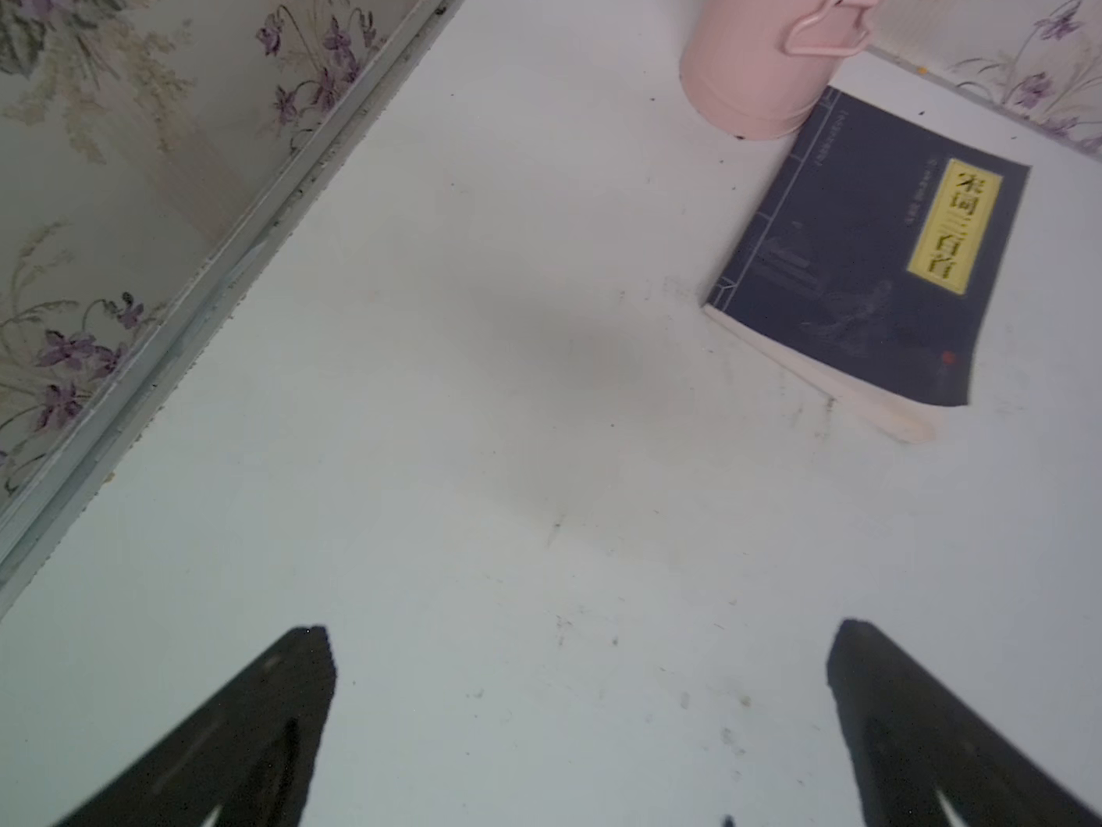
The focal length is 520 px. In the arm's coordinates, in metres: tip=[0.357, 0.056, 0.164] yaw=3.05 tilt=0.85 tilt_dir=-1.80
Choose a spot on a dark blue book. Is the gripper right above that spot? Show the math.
Dark blue book: at (864, 254)
Spot straight below the gripper: (535, 600)
Error right in the picture ≈ 0.190 m
Error up in the picture ≈ 0.176 m
Picture right, in the arm's axes = (cos(yaw), sin(yaw)) = (cos(3.05), sin(3.05)) = (-0.996, 0.091)
Picture up, in the arm's axes = (-sin(yaw), cos(yaw)) = (-0.091, -0.996)
Move = error right × picture right + error up × picture up = 0.190 × (-0.996, 0.091) + 0.176 × (-0.091, -0.996) = (-0.205, -0.158) m
Goal = tip + move = (0.357, 0.056) + (-0.205, -0.158) = (0.152, -0.102) m
Length of the move = √((-0.205)² + (-0.158)²) = 0.259 m
Lined up (within 0.02 m)? 0.259 ≥ 0.02, so no
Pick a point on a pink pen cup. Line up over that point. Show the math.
Pink pen cup: at (776, 27)
Spot straight below the gripper: (535, 600)
Error right in the picture ≈ 0.116 m
Error up in the picture ≈ 0.267 m
Picture right, in the arm's axes = (cos(yaw), sin(yaw)) = (cos(3.05), sin(3.05)) = (-0.996, 0.091)
Picture up, in the arm's axes = (-sin(yaw), cos(yaw)) = (-0.091, -0.996)
Move = error right × picture right + error up × picture up = 0.116 × (-0.996, 0.091) + 0.267 × (-0.091, -0.996) = (-0.140, -0.255) m
Goal = tip + move = (0.357, 0.056) + (-0.140, -0.255) = (0.217, -0.199) m
Length of the move = √((-0.140)² + (-0.255)²) = 0.291 m
Already lined up (within 0.02 m)? 0.291 ≥ 0.02, so no
